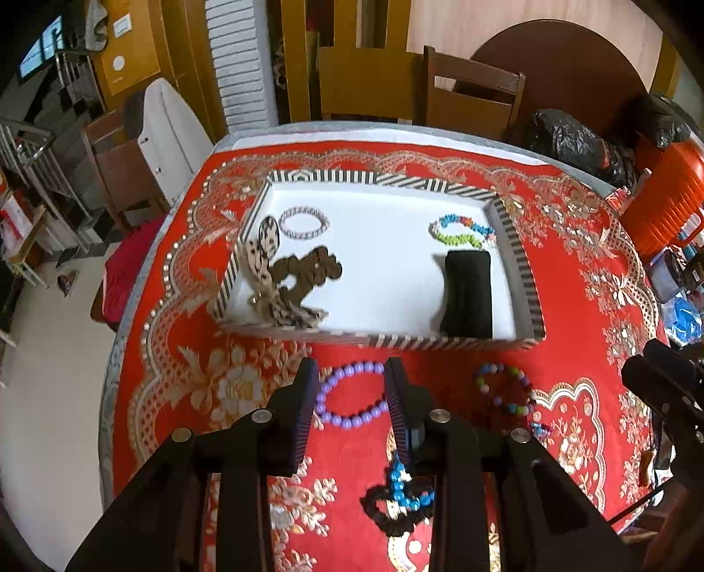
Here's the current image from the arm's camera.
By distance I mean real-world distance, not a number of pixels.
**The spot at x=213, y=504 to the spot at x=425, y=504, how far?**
Approximately 0.191 m.

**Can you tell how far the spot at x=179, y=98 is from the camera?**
Approximately 0.534 m.

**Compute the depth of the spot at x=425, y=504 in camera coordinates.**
Approximately 0.171 m.

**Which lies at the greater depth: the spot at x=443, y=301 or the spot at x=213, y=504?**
The spot at x=443, y=301.

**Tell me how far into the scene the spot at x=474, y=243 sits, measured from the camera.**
Approximately 0.320 m.

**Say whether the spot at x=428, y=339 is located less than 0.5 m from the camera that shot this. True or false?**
True.

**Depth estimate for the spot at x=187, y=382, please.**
Approximately 0.227 m.

